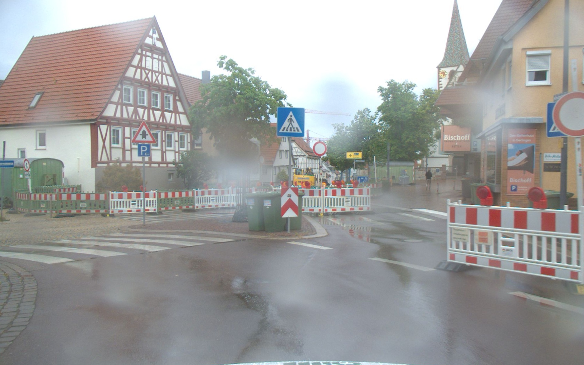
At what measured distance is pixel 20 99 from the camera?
115 ft

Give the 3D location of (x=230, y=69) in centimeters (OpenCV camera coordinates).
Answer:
(-243, -381, 1787)

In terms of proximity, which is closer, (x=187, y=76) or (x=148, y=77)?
(x=148, y=77)

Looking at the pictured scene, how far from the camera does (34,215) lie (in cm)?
2146

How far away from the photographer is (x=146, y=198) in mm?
23079

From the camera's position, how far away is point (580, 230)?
6.56 m

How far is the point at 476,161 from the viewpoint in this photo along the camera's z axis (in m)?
38.8

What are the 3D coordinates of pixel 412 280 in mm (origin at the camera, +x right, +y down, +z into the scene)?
(1692, 1415, 7198)

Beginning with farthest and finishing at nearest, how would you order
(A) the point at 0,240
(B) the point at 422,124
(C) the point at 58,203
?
1. (B) the point at 422,124
2. (C) the point at 58,203
3. (A) the point at 0,240

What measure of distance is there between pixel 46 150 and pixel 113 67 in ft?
22.2

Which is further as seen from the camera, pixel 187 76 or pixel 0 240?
pixel 187 76

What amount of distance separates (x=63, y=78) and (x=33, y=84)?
3.11 metres

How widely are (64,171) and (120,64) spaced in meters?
7.64

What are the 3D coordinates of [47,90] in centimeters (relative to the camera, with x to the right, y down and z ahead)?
(-1728, -587, 3411)

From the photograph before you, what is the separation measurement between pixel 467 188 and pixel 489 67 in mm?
7280

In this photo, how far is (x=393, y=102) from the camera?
5992 cm

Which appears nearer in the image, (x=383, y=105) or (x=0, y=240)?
(x=0, y=240)

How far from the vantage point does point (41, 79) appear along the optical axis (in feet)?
116

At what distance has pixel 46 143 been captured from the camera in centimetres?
3210

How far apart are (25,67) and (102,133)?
39.8 ft

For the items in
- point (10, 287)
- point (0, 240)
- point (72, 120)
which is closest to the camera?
point (10, 287)

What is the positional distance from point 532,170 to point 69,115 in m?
26.9

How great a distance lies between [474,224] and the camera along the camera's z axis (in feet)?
25.6
